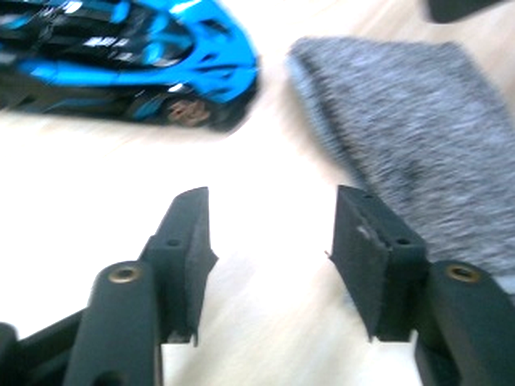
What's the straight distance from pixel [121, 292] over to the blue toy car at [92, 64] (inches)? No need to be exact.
5
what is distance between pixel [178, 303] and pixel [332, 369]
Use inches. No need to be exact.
3
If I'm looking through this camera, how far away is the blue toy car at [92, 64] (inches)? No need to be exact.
6
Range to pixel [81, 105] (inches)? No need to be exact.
6
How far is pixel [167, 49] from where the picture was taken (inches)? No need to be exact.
6
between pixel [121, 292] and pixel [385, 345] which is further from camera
pixel [385, 345]
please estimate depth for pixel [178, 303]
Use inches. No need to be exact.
3
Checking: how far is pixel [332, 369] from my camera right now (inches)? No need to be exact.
5
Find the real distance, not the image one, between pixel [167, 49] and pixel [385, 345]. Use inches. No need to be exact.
6
